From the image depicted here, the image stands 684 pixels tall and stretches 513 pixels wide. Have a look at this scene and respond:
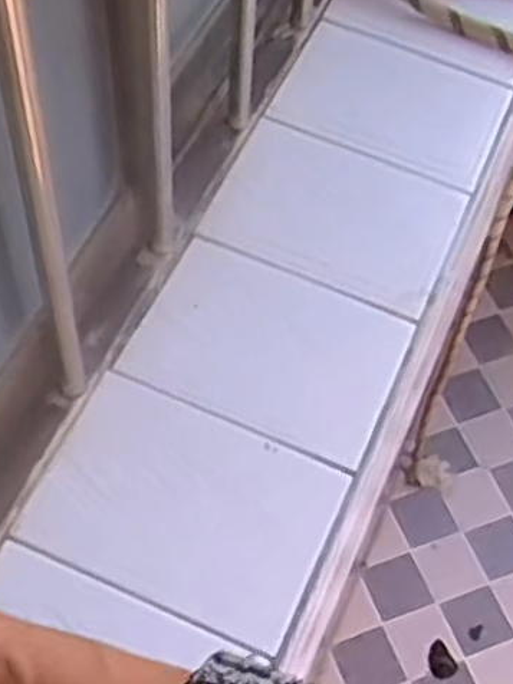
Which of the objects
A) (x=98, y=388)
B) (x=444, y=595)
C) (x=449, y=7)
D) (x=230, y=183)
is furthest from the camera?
(x=444, y=595)

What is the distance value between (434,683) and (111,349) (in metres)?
1.127

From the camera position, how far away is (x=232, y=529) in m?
0.659

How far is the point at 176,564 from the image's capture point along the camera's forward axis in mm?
642

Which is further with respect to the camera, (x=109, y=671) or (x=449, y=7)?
(x=449, y=7)

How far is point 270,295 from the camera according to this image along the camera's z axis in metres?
0.771

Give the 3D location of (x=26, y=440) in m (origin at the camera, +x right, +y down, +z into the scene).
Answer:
(-0.147, 0.064, 0.659)

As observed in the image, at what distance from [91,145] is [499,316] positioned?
147.2 cm

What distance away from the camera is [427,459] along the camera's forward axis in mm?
1829

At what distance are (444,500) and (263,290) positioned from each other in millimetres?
1125

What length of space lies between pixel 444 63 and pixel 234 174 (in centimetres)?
21.2

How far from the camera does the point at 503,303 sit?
80.37 inches

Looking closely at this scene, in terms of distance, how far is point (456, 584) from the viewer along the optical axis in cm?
171.8

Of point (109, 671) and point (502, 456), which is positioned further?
point (502, 456)

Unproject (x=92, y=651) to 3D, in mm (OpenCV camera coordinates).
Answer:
(-60, 115, 375)

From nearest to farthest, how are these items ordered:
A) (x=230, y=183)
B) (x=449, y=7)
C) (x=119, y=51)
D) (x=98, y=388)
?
(x=119, y=51), (x=98, y=388), (x=230, y=183), (x=449, y=7)

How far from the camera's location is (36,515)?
643mm

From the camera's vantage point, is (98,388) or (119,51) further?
(98,388)

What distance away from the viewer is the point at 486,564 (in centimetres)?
174.8

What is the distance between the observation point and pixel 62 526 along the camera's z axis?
643mm

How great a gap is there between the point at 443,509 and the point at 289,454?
1.164 metres

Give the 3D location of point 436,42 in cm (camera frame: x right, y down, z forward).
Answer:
(15.3, -25.4, 88.6)

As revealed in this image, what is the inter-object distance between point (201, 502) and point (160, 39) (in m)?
0.288
